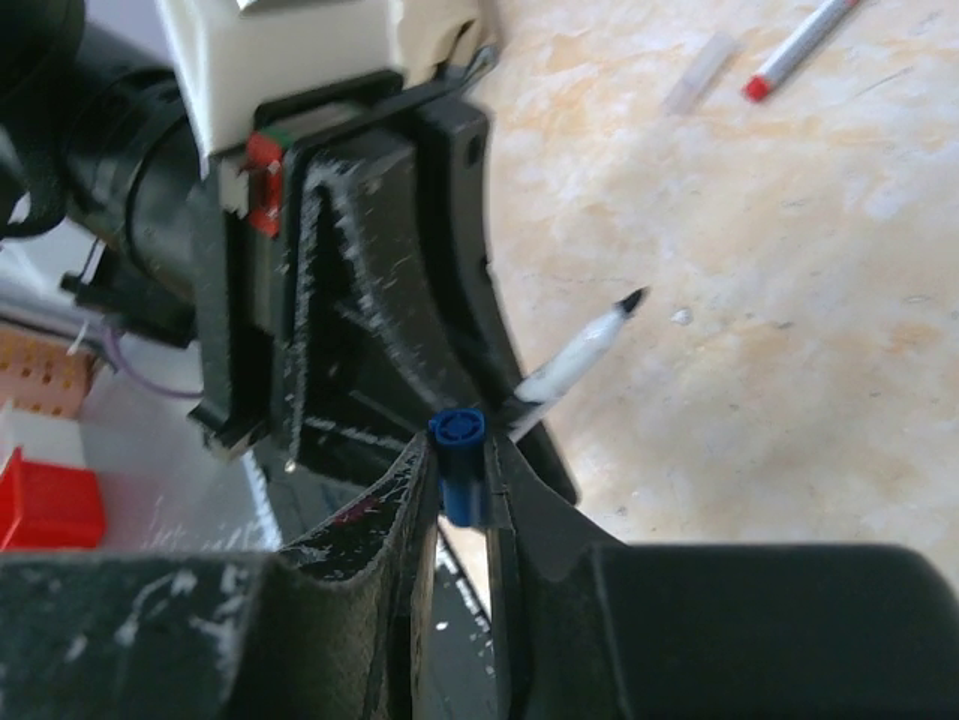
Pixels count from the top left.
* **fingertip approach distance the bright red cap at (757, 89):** 18 cm
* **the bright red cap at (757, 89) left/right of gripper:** right
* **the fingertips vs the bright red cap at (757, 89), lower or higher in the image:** lower
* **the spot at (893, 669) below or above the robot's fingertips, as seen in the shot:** below
